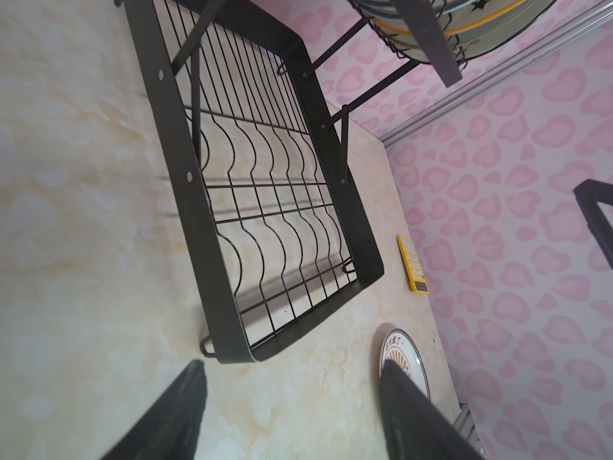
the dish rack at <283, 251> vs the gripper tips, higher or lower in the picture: higher
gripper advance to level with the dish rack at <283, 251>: 23.9 cm
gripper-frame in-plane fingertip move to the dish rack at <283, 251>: left by 0.6 cm; down by 10.0 cm
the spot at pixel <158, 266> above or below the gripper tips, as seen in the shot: above
